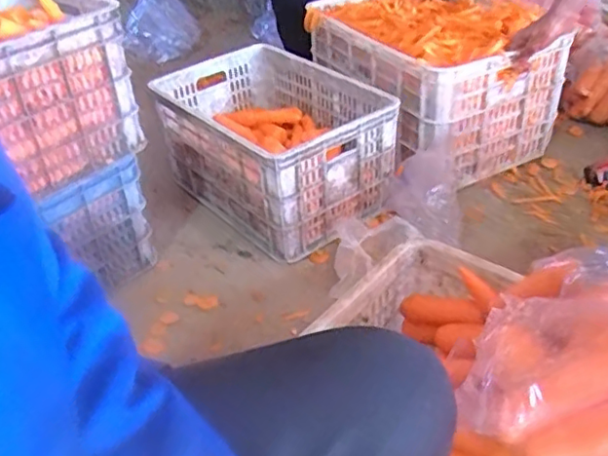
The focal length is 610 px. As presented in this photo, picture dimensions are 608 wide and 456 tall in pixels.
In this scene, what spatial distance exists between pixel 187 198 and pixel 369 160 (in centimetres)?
51.2

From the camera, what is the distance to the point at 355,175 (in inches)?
52.16

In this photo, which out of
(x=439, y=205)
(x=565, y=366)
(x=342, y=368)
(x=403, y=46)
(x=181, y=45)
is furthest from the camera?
(x=181, y=45)

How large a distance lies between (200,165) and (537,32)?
801mm

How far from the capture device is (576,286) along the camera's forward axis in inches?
26.41

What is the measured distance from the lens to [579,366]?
0.50m

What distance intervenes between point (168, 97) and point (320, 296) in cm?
59.1

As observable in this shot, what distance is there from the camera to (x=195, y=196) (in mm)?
1539

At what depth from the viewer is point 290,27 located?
5.937 feet

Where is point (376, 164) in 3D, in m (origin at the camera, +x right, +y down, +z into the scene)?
(0.162, -0.142, 1.353)

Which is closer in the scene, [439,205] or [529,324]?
[529,324]

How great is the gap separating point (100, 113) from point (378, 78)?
2.111ft

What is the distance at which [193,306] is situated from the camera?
3.950ft

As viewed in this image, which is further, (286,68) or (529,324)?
(286,68)

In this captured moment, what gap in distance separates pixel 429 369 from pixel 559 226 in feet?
3.34

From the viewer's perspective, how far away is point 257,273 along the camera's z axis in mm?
1280

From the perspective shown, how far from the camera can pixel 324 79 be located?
4.813 feet

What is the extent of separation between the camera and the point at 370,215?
1.38 meters

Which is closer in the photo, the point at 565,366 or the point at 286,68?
the point at 565,366

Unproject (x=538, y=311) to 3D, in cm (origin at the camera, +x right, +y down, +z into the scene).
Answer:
(21.9, 7.8, 56.7)

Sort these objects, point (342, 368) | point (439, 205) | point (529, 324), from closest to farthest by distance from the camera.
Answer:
point (342, 368) < point (529, 324) < point (439, 205)

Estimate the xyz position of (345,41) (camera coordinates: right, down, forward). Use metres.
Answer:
(0.106, -0.476, 1.549)

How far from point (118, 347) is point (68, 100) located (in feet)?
2.52
